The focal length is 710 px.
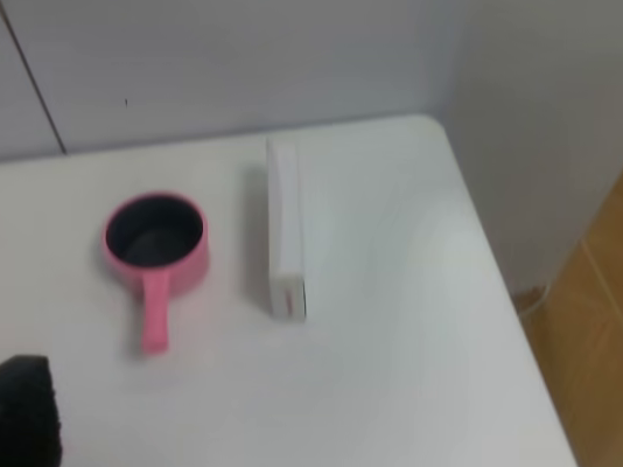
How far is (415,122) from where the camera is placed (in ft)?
2.534

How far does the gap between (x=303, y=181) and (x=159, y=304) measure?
0.218 meters

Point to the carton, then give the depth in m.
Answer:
(284, 231), 0.586 m

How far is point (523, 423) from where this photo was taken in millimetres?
575

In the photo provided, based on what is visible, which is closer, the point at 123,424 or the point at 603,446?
the point at 123,424

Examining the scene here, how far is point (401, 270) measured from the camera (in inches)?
25.94

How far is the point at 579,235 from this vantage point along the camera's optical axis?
117.4 cm

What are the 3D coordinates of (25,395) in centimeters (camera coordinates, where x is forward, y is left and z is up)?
(10.7, 4.2, -2.4)

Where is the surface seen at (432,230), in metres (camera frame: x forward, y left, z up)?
(0.687, -0.117, 0.003)

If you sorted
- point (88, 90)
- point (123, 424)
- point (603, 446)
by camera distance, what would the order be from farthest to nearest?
1. point (603, 446)
2. point (88, 90)
3. point (123, 424)

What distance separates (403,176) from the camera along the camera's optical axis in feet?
2.379

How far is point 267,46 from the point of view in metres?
0.656

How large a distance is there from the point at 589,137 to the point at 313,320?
0.514 metres

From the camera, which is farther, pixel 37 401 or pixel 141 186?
pixel 141 186

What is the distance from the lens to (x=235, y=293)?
64.0 cm

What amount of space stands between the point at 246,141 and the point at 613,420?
40.76 inches

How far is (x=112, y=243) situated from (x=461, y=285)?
31.3cm

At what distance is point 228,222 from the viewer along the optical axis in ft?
2.250
